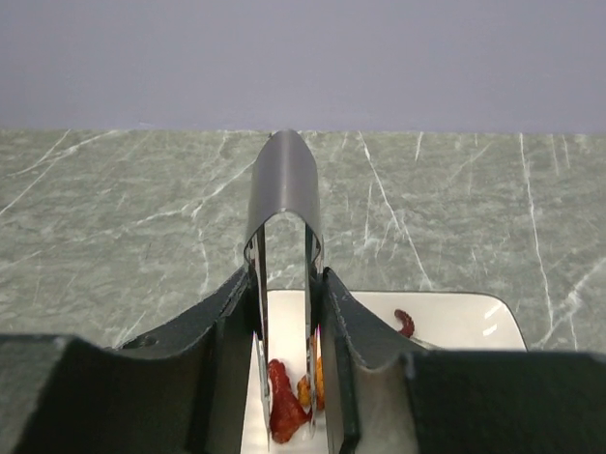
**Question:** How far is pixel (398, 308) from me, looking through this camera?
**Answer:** around 35.9 centimeters

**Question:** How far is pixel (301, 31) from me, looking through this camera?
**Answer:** around 45.0 centimeters

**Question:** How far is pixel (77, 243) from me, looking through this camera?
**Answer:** around 42.1 centimeters

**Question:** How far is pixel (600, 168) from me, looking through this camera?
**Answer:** around 51.4 centimeters

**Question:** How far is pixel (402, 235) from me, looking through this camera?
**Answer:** around 43.8 centimeters

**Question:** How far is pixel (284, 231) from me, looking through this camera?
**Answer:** around 43.8 centimeters

